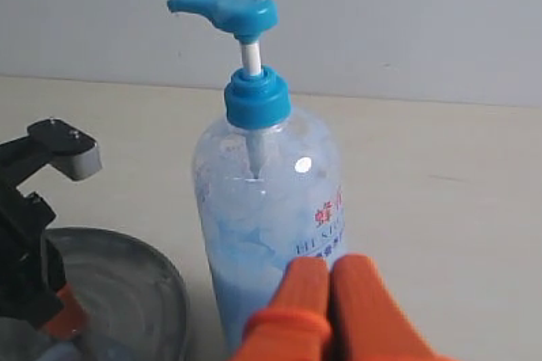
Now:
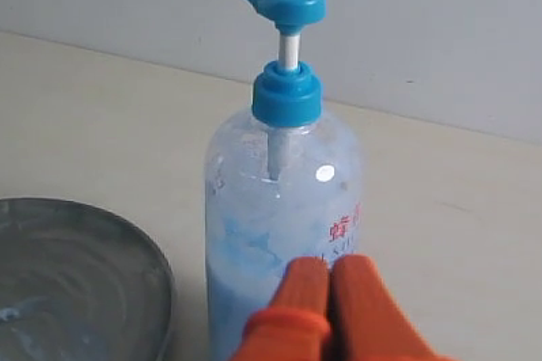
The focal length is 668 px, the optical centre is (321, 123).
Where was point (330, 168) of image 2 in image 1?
[307, 160]
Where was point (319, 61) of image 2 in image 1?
[297, 58]
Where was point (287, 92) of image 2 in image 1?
[255, 96]
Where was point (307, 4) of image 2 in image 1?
[259, 13]
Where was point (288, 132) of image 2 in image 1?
[262, 132]
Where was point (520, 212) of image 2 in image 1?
[506, 173]
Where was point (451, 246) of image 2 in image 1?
[443, 215]
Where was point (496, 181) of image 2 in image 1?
[480, 147]
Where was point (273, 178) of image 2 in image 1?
[256, 177]
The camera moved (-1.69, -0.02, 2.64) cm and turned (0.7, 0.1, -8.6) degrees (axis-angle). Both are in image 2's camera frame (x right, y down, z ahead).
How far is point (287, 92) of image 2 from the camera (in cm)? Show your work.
In image 1: (255, 96)
Lens distortion: small
Without the rotation = (255, 96) rotated by (-0.7, -0.1, 8.6) degrees = (258, 94)
Parallax in x = 258 - 287 = -29 px
Pixels from centre = 258 - 321 = -63 px
Depth = (focal length × move right - pixels from centre × move ahead) / parallax = (668 × (-1.69) - (-63) × 2.64) / (-29) = (-1128.92 - (-166.32)) / (-29) = -962.6 / (-29) = 33.2 cm
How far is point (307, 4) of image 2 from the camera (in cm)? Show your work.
In image 1: (259, 13)
Lens distortion: small
Without the rotation = (259, 13) rotated by (-0.7, -0.1, 8.6) degrees = (274, 13)
Parallax in x = 274 - 307 = -33 px
Pixels from centre = 274 - 321 = -47 px
Depth = (focal length × move right - pixels from centre × move ahead) / parallax = (668 × (-1.69) - (-47) × 2.64) / (-33) = (-1128.92 - (-124.08)) / (-33) = -1004.84 / (-33) = 30.4 cm
